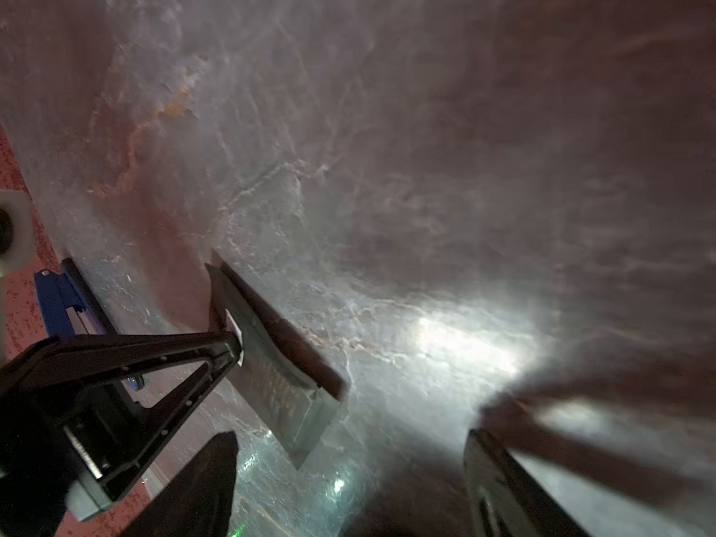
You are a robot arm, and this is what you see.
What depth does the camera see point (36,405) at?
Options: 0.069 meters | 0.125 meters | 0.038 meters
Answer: 0.125 meters
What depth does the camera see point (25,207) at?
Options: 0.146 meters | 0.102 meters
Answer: 0.146 meters
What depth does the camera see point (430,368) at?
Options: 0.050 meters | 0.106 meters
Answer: 0.106 meters
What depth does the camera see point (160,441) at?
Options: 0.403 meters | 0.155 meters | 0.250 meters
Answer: 0.155 meters
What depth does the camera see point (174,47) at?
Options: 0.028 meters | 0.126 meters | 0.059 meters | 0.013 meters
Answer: 0.126 meters
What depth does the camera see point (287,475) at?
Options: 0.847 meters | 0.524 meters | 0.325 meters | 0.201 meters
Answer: 0.201 meters
